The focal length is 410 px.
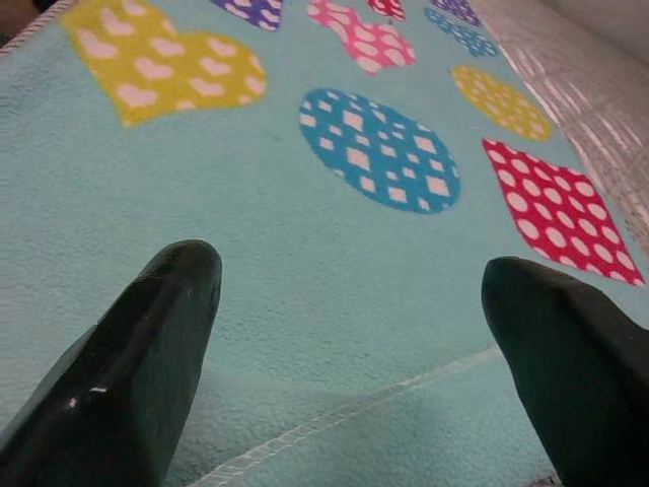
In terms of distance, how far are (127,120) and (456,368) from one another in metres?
0.190

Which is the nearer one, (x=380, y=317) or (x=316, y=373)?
(x=316, y=373)

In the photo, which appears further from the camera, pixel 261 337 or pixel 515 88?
pixel 515 88

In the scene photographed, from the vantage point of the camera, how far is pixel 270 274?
179 millimetres

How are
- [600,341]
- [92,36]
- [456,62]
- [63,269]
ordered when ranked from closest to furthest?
1. [600,341]
2. [63,269]
3. [92,36]
4. [456,62]

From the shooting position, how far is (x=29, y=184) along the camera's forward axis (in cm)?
15.6

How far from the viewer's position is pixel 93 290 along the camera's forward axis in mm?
140

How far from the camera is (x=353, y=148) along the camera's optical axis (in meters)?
0.277

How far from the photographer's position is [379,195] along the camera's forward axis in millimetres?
254

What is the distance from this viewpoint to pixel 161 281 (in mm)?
74

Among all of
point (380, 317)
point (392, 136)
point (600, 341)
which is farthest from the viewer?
point (392, 136)

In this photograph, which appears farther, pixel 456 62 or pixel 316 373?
pixel 456 62

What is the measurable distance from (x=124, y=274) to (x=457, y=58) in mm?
485

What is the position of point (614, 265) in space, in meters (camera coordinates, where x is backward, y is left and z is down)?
(-0.334, -0.230, 0.019)

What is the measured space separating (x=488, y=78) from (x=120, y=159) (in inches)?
18.21

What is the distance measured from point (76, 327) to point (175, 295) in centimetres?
7.9

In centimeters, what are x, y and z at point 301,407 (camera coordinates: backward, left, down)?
(-13.9, 1.0, 5.6)

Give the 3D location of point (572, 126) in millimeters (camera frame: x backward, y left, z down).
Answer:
(-551, -324, -154)

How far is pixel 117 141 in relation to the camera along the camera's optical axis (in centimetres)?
19.1

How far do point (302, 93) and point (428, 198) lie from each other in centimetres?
11.6

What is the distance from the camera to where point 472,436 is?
14.9cm

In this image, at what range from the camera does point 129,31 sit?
0.247m

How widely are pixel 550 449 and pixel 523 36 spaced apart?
91.8 cm
